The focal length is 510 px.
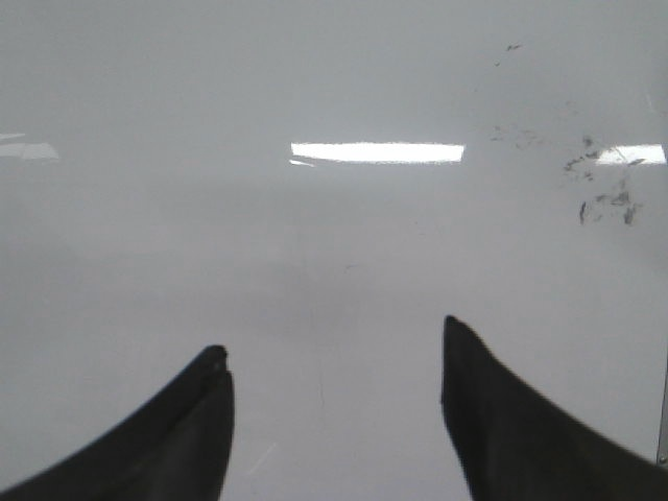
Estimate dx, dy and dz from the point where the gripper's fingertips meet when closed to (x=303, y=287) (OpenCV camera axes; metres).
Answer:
(-0.022, 0.002, 0.237)

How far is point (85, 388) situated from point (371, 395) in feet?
0.664

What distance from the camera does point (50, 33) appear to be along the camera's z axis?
337 mm

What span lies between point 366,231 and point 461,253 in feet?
0.218

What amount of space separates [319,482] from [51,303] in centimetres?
22.7

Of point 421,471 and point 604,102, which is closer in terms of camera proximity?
point 604,102

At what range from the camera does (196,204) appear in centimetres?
34.8

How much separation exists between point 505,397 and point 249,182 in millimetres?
280

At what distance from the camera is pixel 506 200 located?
1.140ft

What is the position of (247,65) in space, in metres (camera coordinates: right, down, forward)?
(-0.054, -0.113, 0.337)

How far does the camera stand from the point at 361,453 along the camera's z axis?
0.366m

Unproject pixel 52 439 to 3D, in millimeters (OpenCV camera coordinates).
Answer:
(-201, 145, 374)

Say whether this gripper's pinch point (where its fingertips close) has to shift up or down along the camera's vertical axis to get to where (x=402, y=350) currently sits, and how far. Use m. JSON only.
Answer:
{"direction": "down", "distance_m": 0.046}

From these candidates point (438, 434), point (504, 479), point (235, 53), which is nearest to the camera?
point (504, 479)

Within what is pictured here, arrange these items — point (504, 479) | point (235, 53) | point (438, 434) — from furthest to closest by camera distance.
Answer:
point (438, 434), point (235, 53), point (504, 479)

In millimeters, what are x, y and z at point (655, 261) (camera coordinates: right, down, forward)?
(221, 16, 352)

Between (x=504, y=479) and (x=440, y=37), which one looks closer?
(x=504, y=479)

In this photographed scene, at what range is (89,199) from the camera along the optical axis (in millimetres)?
351

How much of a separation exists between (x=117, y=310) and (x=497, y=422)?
0.327 meters

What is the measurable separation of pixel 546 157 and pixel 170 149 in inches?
9.87

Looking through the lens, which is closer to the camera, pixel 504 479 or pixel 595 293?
pixel 504 479

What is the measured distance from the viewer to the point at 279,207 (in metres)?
0.347

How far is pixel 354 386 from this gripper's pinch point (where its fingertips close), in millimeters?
255

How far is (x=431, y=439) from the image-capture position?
0.364m

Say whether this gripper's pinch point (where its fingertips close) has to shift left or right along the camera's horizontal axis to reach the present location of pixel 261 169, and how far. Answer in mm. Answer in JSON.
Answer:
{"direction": "left", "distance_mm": 49}

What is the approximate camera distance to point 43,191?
0.351 meters

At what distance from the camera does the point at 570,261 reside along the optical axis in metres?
0.352
